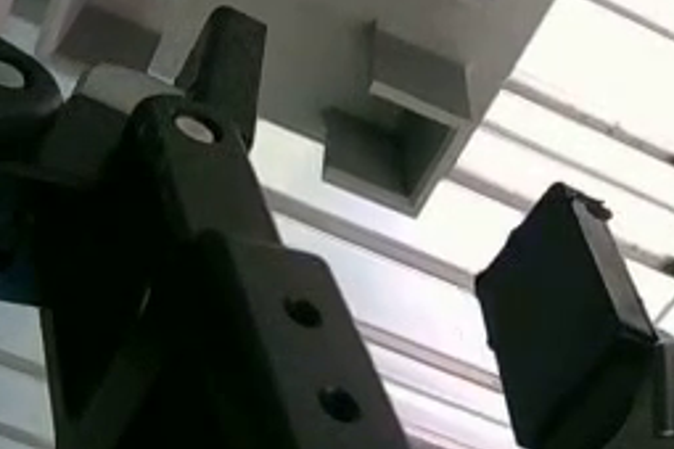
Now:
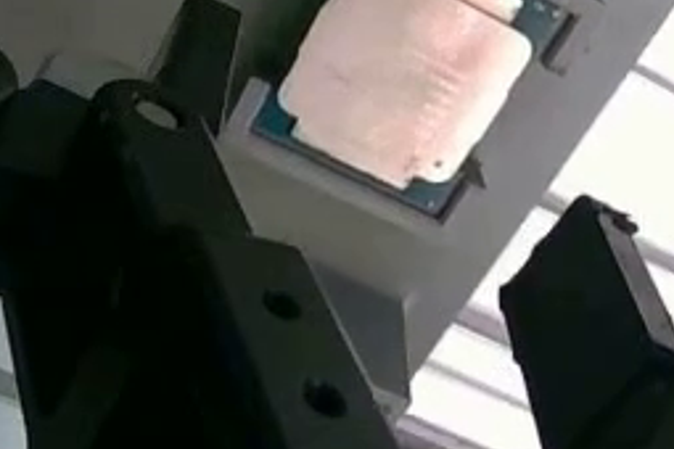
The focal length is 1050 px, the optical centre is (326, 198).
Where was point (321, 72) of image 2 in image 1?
out of view
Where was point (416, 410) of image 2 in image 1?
[477, 164]
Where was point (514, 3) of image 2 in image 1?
out of view
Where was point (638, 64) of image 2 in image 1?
out of view
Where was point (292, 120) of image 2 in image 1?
out of view
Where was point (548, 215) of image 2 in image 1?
out of view
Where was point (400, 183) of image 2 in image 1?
out of view
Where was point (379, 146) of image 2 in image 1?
out of view
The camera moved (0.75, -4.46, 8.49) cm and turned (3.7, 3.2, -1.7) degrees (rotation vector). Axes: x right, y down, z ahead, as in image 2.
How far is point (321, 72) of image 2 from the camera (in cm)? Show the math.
In image 1: out of view, so can't triangulate
Estimated depth: about 21.7 cm
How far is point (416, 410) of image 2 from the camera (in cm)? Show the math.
In image 1: (477, 164)
Lens distortion: small
With the camera's turn undone = (477, 164) rotated by (-3.7, -3.2, 1.7) degrees = (417, 235)
Parallax in y = 235 - 410 = -175 px
Pixels from centre = 235 - 198 = 37 px
Depth = (focal length * move down - pixels from centre * move ahead) / parallax = (1050 * (-4.46) - 37 * 8.49) / (-175) = (-4683 - 314.13) / (-175) = -4997.13 / (-175) = 28.6 cm
